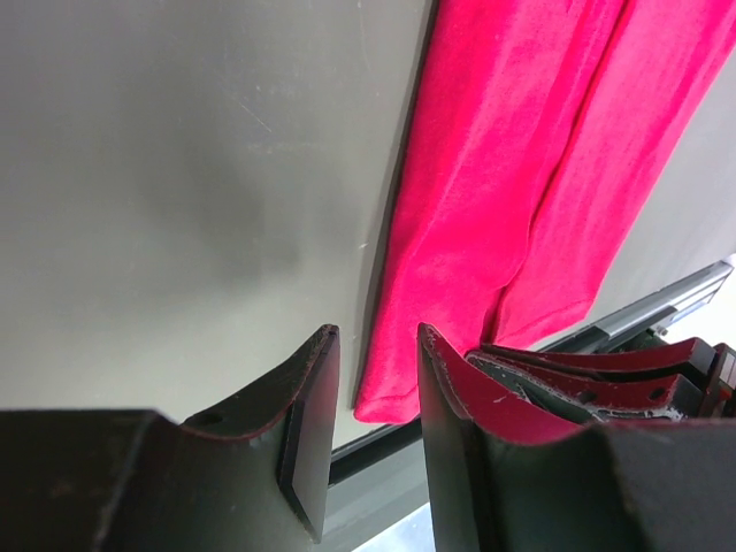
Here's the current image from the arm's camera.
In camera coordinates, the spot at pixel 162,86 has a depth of 10.6 cm.
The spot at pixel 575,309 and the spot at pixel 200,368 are 28.4 cm apart.
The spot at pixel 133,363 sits 14.6 cm from the camera.
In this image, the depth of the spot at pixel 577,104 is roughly 20.7 cm.
